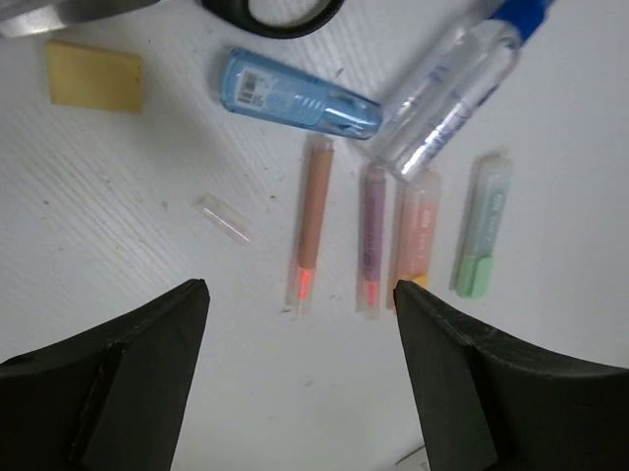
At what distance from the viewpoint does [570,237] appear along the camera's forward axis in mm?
338

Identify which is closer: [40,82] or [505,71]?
[40,82]

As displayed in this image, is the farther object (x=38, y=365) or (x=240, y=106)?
(x=240, y=106)

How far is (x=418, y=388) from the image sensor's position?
0.383 feet

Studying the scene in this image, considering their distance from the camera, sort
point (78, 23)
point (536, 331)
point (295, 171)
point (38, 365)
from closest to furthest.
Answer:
point (38, 365) < point (78, 23) < point (295, 171) < point (536, 331)

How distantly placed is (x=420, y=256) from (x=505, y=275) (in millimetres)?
121

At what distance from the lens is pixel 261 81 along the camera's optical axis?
0.166 m

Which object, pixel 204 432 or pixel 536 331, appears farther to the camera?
pixel 536 331

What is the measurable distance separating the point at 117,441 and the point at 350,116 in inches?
6.35

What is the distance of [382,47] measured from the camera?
0.621ft

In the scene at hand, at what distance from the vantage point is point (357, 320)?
0.295 meters

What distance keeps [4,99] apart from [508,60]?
221mm

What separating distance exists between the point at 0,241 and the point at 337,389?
0.867 ft

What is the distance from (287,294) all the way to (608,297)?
1.292 feet

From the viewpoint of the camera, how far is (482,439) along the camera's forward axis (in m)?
0.071

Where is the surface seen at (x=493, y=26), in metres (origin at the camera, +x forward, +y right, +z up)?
(0.187, 0.087, 0.101)

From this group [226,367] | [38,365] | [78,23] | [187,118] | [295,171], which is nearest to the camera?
[38,365]

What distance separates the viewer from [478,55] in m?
0.188

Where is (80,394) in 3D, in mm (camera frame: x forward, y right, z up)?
(69, -42, -29)

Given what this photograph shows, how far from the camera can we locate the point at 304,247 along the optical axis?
0.232 meters

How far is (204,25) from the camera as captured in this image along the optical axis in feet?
0.521

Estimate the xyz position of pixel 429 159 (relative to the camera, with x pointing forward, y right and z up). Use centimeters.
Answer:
(20.0, 5.9, 3.9)

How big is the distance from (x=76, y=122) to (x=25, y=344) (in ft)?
0.424
